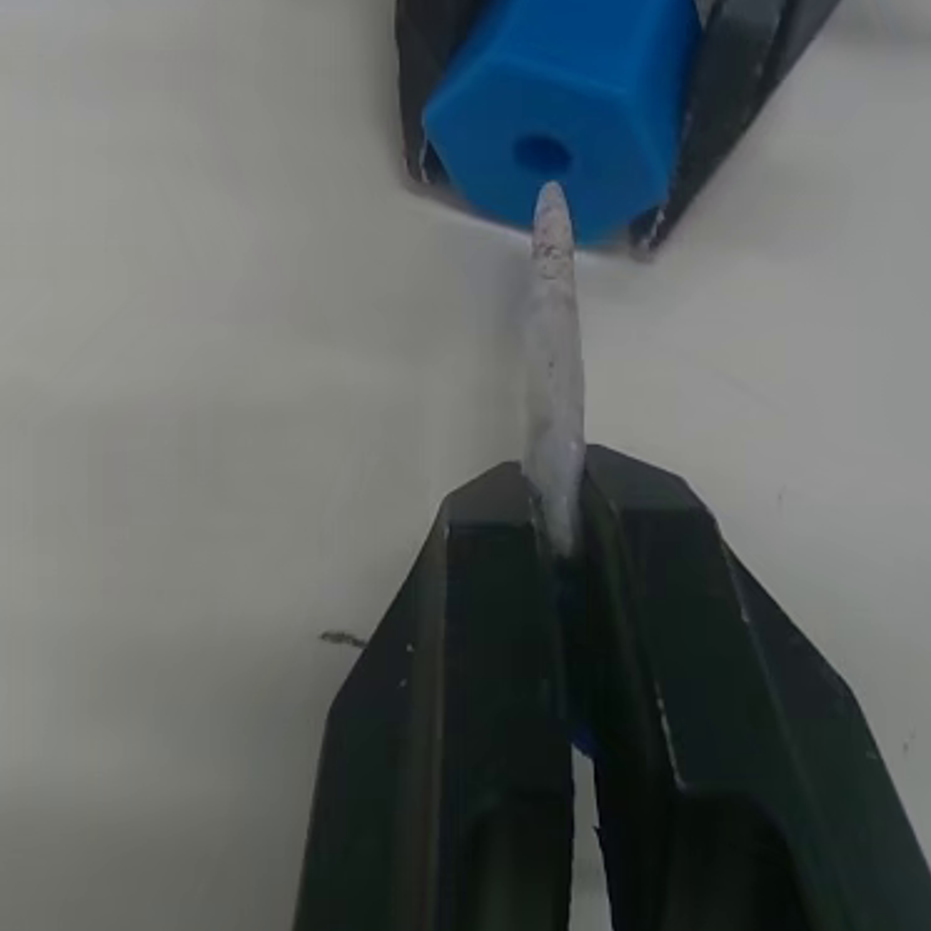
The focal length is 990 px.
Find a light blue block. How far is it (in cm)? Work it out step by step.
Pixel: (562, 86)
Edges: (463, 49), (679, 103)
Span in pixels = sqrt((679 - 463)**2 + (103 - 49)**2) = 223 px
Actual span ~ 2.7 cm
Depth = focal length * actual span / span in pixels = 990 * 2.7 / 223 = 12.0 cm
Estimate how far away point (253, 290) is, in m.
0.127
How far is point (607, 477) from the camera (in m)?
0.085
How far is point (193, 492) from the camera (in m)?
0.114
